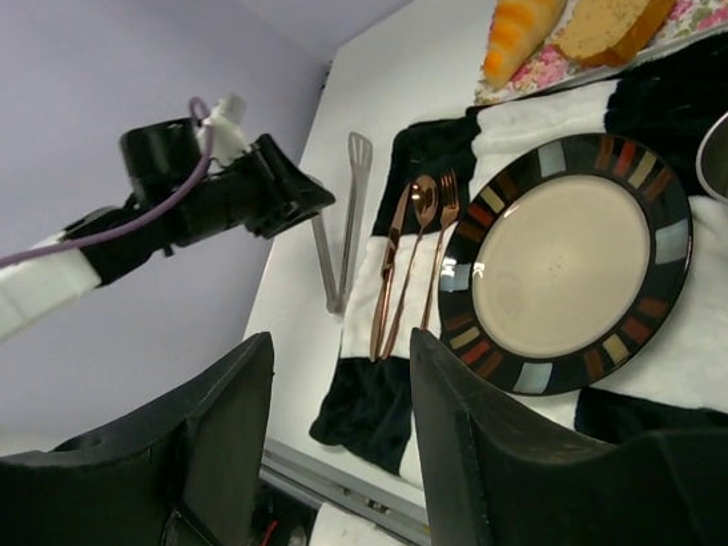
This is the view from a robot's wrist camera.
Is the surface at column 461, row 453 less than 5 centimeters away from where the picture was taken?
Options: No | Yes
No
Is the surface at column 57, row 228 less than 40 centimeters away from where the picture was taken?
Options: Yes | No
No
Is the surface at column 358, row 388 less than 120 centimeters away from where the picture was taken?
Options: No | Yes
Yes
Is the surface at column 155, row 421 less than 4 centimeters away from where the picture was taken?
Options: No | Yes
No
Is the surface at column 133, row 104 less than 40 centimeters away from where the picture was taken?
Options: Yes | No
No
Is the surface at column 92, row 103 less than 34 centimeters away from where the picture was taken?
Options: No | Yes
No
